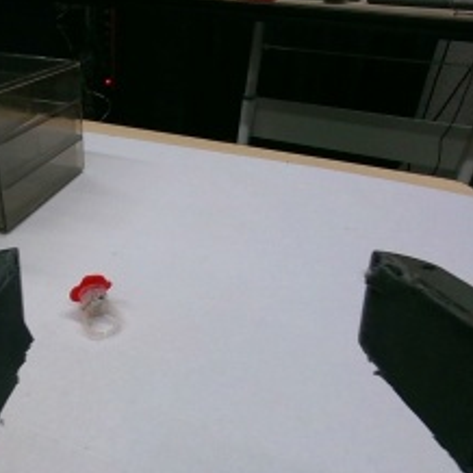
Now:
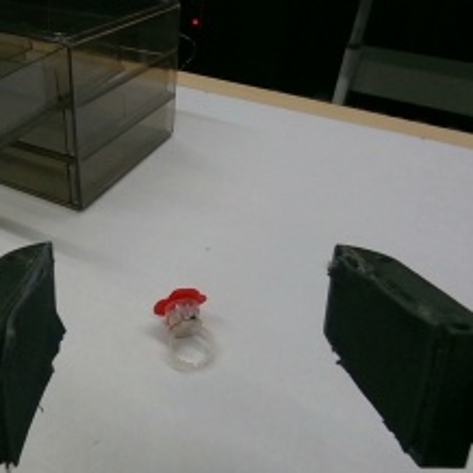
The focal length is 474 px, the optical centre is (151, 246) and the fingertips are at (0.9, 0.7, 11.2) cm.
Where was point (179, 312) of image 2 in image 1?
[90, 295]
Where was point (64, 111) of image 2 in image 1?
out of view
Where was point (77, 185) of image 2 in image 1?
[1, 210]
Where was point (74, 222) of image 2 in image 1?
[1, 242]
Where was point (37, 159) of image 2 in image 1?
out of view
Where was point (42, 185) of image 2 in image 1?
out of view
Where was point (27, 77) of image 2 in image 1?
out of view
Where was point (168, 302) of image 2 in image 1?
[80, 288]
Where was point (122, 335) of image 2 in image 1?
[46, 320]
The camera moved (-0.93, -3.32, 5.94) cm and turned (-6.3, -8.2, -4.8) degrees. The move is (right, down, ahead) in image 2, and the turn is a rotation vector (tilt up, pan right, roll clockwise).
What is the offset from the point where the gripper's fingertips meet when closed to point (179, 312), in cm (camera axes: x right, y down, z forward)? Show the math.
Match in image 1: (90, 295)
Lens distortion: small
With the camera's turn undone = (90, 295) rotated by (6.3, 8.2, 4.8) degrees = (157, 240)
Disparity in y = 240 - 312 = -72 px
Pixels from centre = 240 - 246 = -6 px
Depth = (focal length * move down - pixels from centre * move ahead) / disparity = (474 * (-3.32) - (-6) * 5.94) / (-72) = (-1573.68 - (-35.64)) / (-72) = -1538.04 / (-72) = 21.4 cm
Right of the camera = (x - centre x) * depth / focal length = (179 - 151) * 21.4 / 474 = 1.3 cm
Down from the camera = (y - centre y) * depth / focal length = (312 - 246) * 21.4 / 474 = 3.0 cm
From the fingertips = (right, down, depth) - fingertips = (1.3, 3.0, 21.4) - (0.9, 0.7, 11.2) = (0.4, 2.3, 10.2) cm
Between the fingers? no
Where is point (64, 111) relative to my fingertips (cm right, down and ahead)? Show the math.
Match in image 1: out of view, so can't triangulate
Depth ≈ 26.2 cm
Right of the camera = (x - centre x) * depth / focal length = (64 - 151) * 26.2 / 474 = -4.8 cm
Down from the camera = (y - centre y) * depth / focal length = (111 - 246) * 26.2 / 474 = -7.5 cm
From the fingertips = (right, down, depth) - fingertips = (-4.8, -7.5, 26.2) - (0.9, 0.7, 11.2) = (-5.7, -8.2, 15.0) cm
Between the fingers? no
